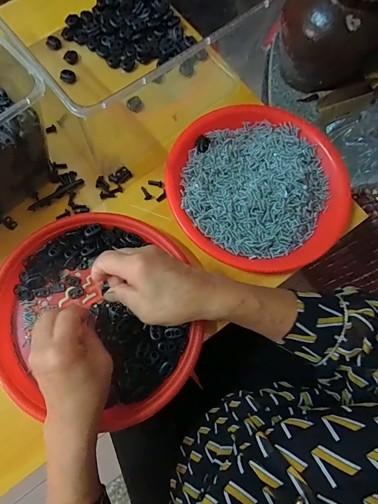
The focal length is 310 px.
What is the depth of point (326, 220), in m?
0.385
